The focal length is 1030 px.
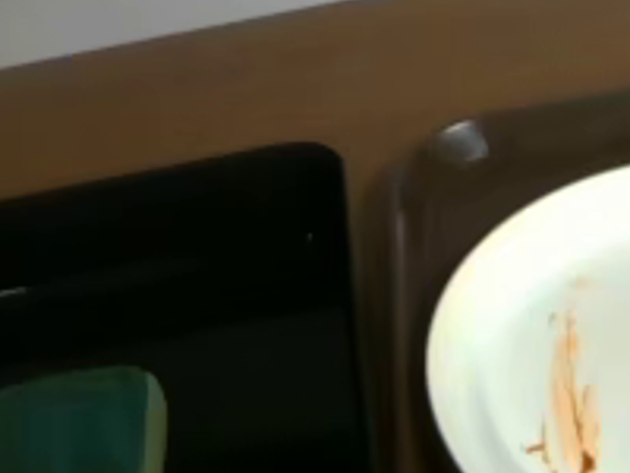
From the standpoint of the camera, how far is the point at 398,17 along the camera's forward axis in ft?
1.91

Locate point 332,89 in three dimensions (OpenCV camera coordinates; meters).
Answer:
(0.009, -0.076, 0.526)

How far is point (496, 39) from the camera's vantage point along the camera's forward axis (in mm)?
534

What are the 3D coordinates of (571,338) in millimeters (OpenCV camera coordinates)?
(85, 33, 344)

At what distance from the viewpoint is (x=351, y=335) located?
36.4 centimetres

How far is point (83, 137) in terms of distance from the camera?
0.54m

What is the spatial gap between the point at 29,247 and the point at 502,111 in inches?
8.29

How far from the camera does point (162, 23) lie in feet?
2.08

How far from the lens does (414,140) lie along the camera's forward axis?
471mm

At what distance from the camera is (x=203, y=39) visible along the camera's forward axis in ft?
2.02

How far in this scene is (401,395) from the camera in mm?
337

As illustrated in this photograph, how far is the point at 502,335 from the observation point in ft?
1.13

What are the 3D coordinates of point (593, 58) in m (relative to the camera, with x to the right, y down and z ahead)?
(0.138, -0.088, 0.496)

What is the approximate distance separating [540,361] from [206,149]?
22.4cm
